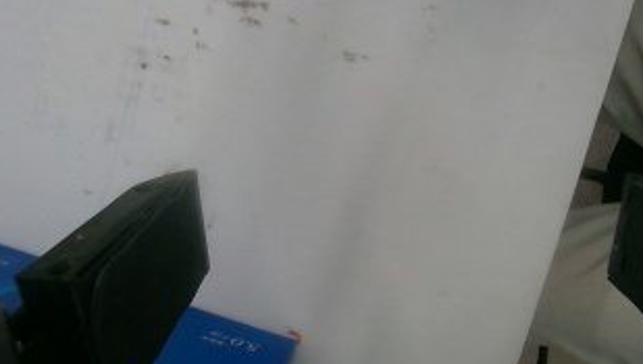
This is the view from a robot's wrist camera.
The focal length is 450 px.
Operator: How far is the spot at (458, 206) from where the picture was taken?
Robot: About 286 millimetres from the camera.
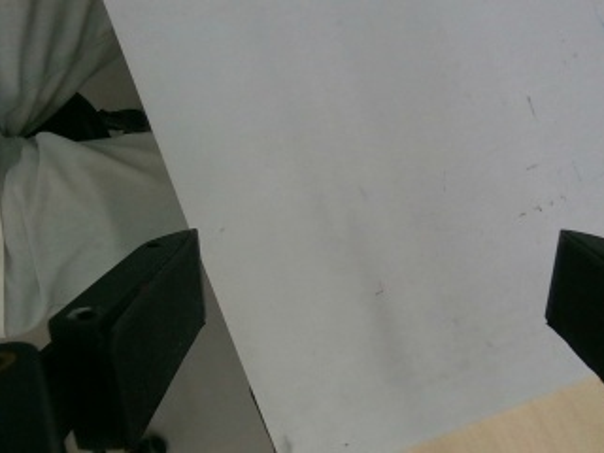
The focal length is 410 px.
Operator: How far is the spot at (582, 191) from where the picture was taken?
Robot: About 254 millimetres from the camera.
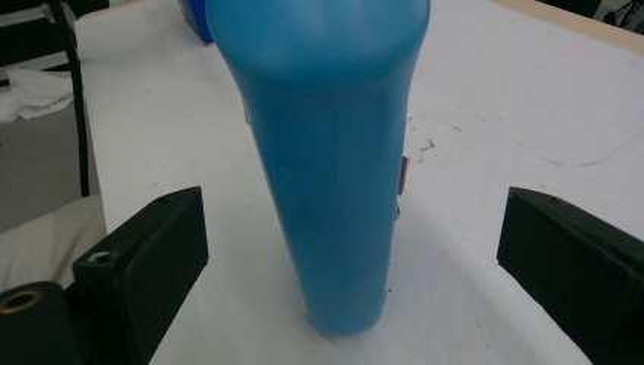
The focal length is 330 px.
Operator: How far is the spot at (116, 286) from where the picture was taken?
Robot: About 58 millimetres from the camera.
